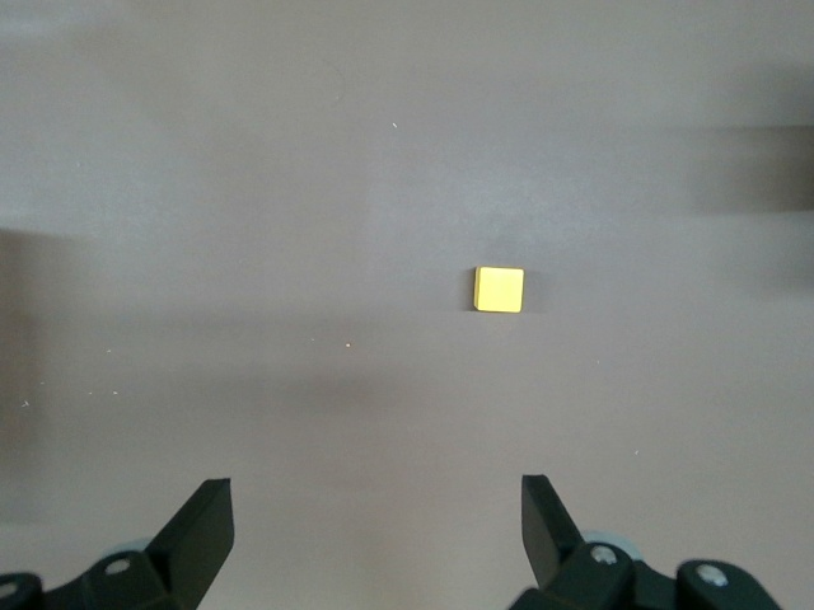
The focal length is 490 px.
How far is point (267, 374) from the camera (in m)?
0.63
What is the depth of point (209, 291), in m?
0.62
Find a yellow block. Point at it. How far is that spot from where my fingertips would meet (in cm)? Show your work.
Where the fingertips would meet: pixel (377, 486), depth ≈ 16.4 cm
Yellow block: pixel (499, 285), depth ≈ 56.2 cm
Forward = object depth - fingertip depth = 56.2 - 16.4 = 39.8 cm
Right of the fingertips ≈ 11.2 cm
Down from the fingertips ≈ -8.4 cm
Straight-line distance = sqrt(forward^2 + right^2 + down^2) = sqrt(39.8^2 + 11.2^2 + (-8.4)^2) = 42.2 cm
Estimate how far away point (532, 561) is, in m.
0.14
